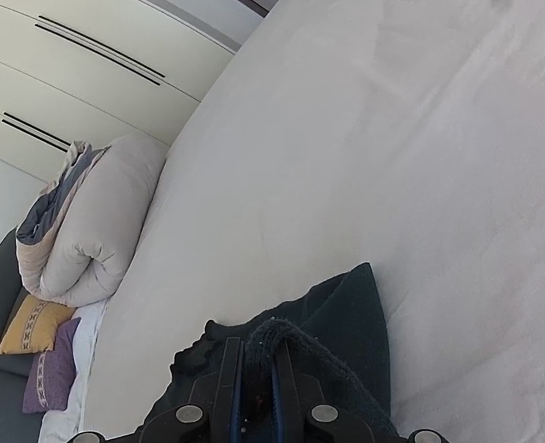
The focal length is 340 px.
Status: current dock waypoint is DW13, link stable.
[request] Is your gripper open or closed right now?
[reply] My gripper looks mostly closed, with dark fabric between its fingers.
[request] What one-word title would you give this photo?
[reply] Bedding
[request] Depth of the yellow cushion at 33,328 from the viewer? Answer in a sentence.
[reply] The range from the camera to the yellow cushion at 33,328 is 124.6 centimeters.
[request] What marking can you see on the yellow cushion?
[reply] It has a band of darker decorative patterning across it.
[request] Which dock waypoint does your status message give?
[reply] The current dock waypoint is DW13.
